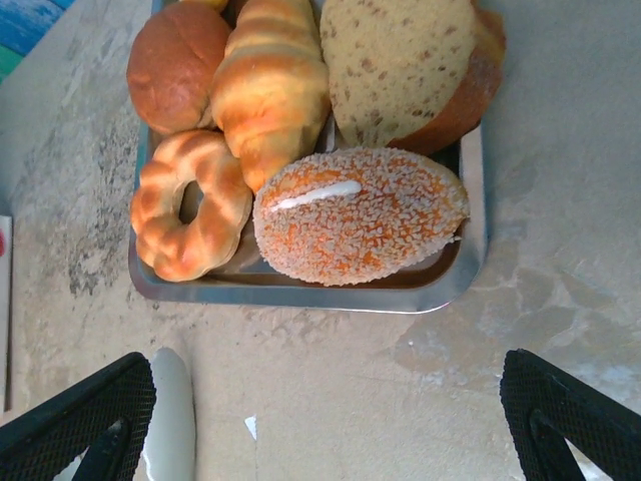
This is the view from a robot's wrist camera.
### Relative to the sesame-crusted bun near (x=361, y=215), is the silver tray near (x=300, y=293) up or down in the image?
down

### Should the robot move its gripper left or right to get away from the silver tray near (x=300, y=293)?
right

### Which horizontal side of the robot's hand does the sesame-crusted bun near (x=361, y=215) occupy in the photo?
right

